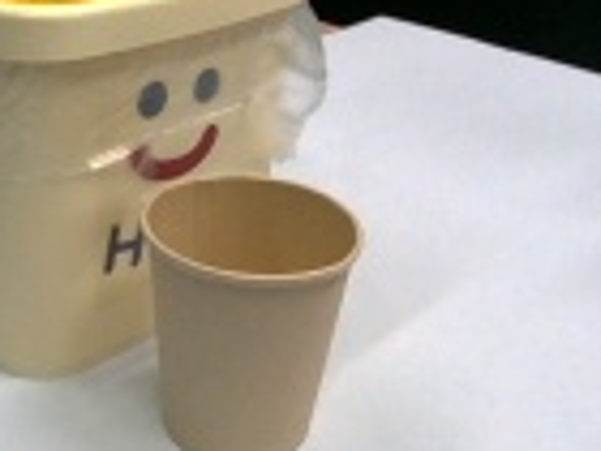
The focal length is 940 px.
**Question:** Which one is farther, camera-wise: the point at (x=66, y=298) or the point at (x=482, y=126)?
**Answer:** the point at (x=482, y=126)

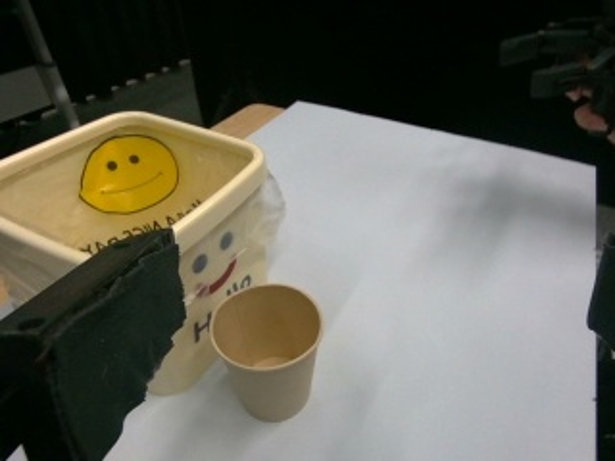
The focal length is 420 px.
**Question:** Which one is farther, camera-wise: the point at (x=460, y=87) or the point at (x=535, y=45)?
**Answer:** the point at (x=460, y=87)

